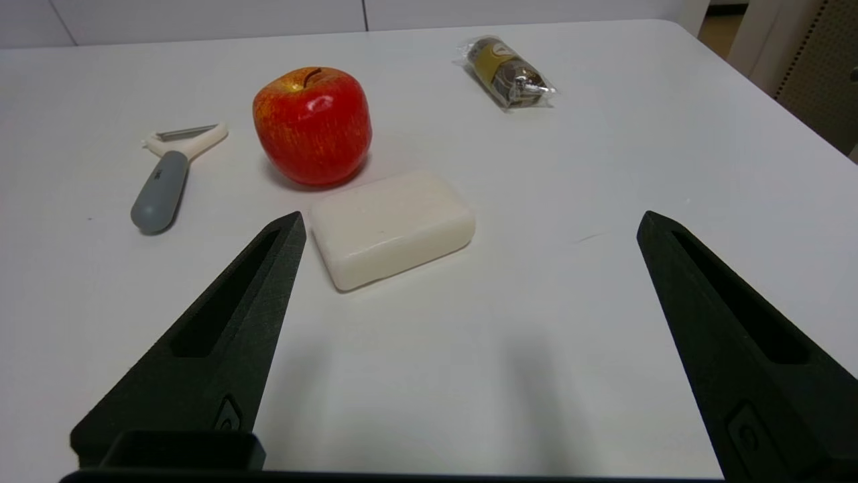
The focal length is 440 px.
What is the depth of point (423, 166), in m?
0.353
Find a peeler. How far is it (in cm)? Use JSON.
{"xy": [168, 181], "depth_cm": 32.7}
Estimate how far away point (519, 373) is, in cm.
21.8
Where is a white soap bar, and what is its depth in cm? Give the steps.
Pixel: (392, 229)
Opposite edges: (319, 251), (462, 199)
Apparent span = sqrt((462 - 319)**2 + (251 - 199)**2) = 152 px
Real span ~ 9.3 cm
Depth = focal length * real span / apparent span = 440 * 9.3 / 152 = 26.9 cm
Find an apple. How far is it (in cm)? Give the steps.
Pixel: (313, 125)
Opposite edges: (299, 68), (329, 187)
Apparent span = sqrt((329 - 299)**2 + (187 - 68)**2) = 123 px
Real span ~ 8.6 cm
Depth = focal length * real span / apparent span = 440 * 8.6 / 123 = 30.8 cm
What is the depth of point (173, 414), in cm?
7.3
